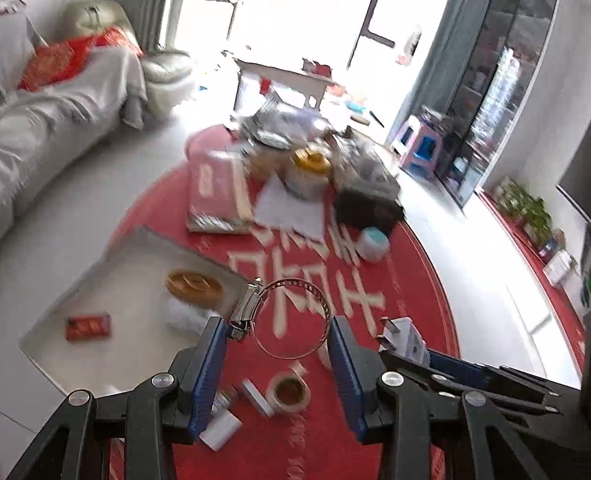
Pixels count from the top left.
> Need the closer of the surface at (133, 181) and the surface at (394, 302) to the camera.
surface at (394, 302)
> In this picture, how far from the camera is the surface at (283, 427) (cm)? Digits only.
30.8
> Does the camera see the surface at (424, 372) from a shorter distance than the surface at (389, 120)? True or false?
true
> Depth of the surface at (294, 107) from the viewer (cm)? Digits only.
81.2
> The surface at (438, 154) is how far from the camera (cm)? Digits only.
237.0
